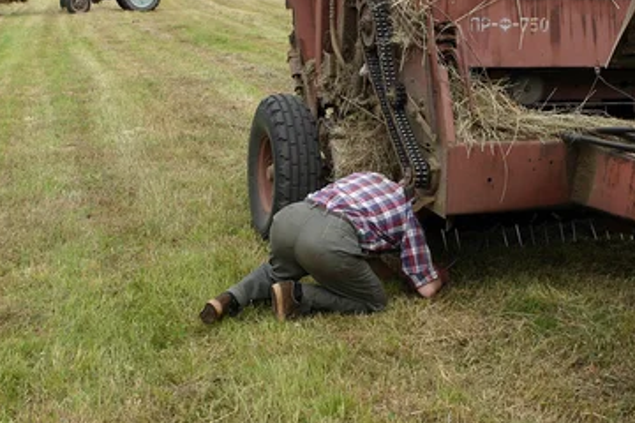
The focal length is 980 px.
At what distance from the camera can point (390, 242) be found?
177 inches

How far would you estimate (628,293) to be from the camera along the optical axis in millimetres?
4449

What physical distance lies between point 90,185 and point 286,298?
3.40 meters

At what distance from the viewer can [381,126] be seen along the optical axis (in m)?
5.22

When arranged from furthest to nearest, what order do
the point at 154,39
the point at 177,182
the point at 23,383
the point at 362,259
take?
the point at 154,39, the point at 177,182, the point at 362,259, the point at 23,383

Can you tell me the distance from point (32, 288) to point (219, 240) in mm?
1221

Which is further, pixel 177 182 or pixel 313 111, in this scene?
pixel 177 182

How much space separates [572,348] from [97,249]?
9.42 feet

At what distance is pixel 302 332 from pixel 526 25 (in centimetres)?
172

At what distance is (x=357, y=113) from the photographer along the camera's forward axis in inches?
220

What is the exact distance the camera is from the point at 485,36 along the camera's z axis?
4.42m

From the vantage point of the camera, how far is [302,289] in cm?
446

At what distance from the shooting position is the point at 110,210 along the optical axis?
6.57 meters

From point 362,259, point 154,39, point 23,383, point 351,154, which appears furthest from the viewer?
point 154,39

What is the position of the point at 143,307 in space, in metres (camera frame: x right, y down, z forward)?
(-0.79, 0.43, 4.50)

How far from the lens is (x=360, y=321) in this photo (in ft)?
14.3

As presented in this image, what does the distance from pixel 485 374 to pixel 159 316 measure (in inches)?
59.4

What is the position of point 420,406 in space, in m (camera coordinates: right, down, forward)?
(0.36, 0.67, 3.42)

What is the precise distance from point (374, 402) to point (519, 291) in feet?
4.35

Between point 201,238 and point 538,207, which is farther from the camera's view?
point 201,238

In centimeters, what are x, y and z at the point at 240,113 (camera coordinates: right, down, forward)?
(-85, -108, 1082)

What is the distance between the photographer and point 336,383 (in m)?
3.59

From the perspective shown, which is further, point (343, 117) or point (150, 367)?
point (343, 117)
